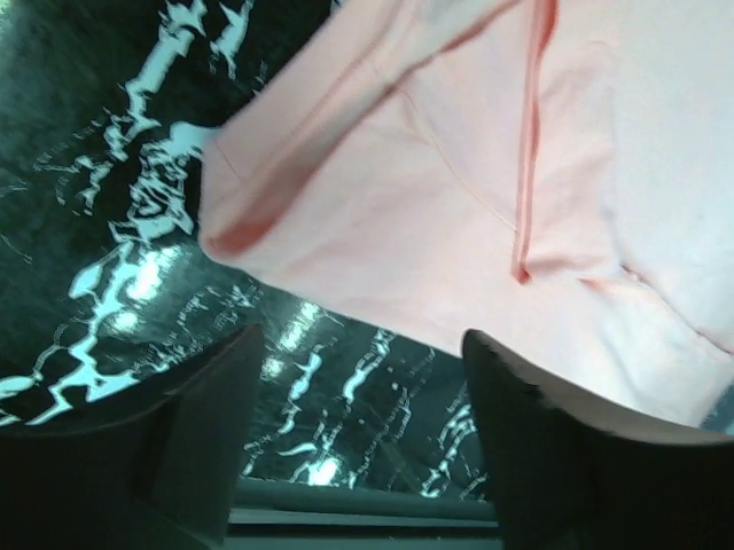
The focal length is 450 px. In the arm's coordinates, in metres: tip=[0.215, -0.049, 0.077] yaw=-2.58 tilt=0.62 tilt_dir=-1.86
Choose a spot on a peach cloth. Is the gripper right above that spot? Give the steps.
Peach cloth: at (508, 169)
Spot straight below the gripper: (292, 259)
Error right in the picture ≈ 0.124 m
Error up in the picture ≈ 0.030 m
Picture right, in the arm's axes = (cos(yaw), sin(yaw)) = (cos(-2.58), sin(-2.58)) = (-0.846, -0.533)
Picture up, in the arm's axes = (-sin(yaw), cos(yaw)) = (0.533, -0.846)
Move = error right × picture right + error up × picture up = 0.124 × (-0.846, -0.533) + 0.030 × (0.533, -0.846) = (-0.089, -0.091) m
New position = tip + move = (0.215, -0.049) + (-0.089, -0.091) = (0.126, -0.140) m
Distance to move = √((-0.089)² + (-0.091)²) = 0.127 m
Lined up (within 0.02 m)? 0.127 ≥ 0.02, so no
